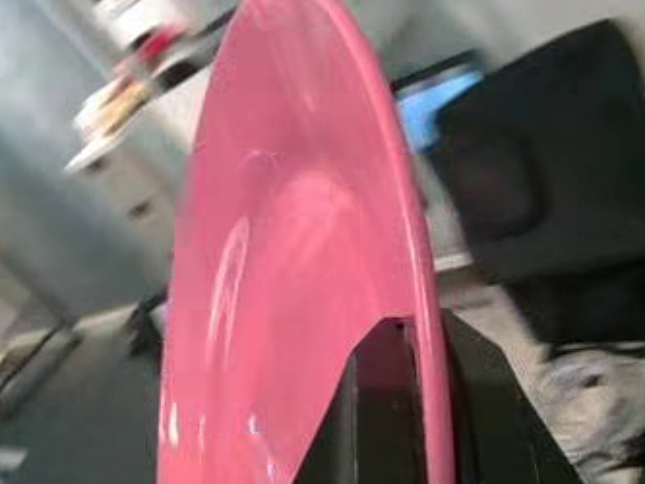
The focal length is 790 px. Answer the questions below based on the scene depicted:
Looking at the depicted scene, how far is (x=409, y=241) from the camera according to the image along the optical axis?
0.086 meters

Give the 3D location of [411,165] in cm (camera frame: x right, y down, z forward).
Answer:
(1.0, -0.9, 9.0)

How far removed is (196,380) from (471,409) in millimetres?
145

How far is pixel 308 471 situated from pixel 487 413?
0.019 m

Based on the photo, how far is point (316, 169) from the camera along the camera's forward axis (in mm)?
165

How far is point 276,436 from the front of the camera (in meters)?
0.183

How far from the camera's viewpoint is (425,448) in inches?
2.99

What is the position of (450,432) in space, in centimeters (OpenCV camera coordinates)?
(1.2, 1.9, 7.6)

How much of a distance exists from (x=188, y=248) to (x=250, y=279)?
0.028 meters

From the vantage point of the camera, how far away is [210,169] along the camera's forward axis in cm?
20.1

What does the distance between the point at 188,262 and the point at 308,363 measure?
0.202 ft

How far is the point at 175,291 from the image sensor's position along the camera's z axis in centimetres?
22.1

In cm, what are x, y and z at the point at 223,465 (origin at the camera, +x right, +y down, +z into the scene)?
(-2.5, 5.7, 20.0)

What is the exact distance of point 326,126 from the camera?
15.1cm

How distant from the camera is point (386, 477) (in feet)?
0.236

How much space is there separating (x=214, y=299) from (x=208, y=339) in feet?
0.037

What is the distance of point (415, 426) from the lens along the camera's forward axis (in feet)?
0.256
